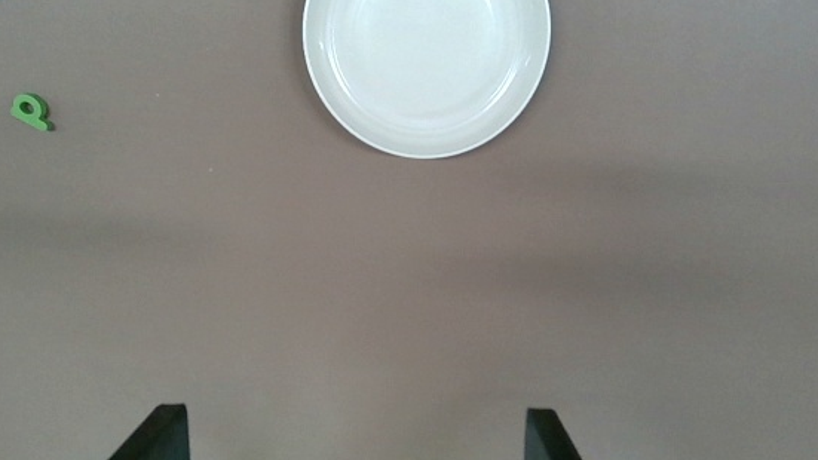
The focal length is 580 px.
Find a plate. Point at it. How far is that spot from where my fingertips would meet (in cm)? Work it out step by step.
Where the fingertips would meet: pixel (362, 422), depth ≈ 16.4 cm
Plate: pixel (428, 17), depth ≈ 47.1 cm
Ahead = object depth - fingertip depth = 47.1 - 16.4 = 30.7 cm
Right of the fingertips ≈ 3.4 cm
Down from the fingertips ≈ -22.1 cm
Straight-line distance = √(ahead² + right² + down²) = √(30.7² + 3.4² + (-22.1)²) = 38.0 cm
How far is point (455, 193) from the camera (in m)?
0.527
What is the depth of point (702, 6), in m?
0.476
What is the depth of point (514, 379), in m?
0.593
